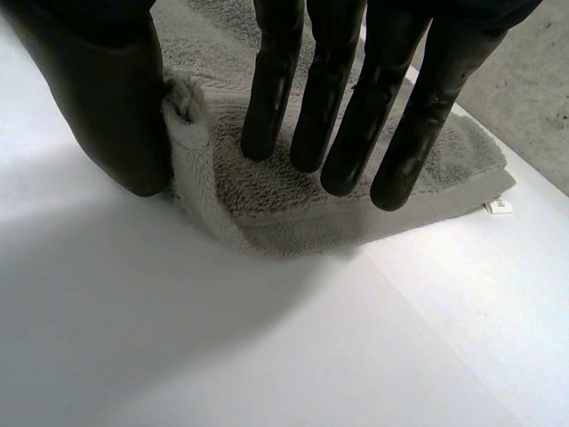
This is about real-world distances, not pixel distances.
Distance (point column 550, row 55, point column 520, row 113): 8.5 cm.
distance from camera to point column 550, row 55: 51.1 cm.
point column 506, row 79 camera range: 55.0 cm.
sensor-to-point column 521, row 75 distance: 53.6 cm.
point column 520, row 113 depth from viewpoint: 54.9 cm.
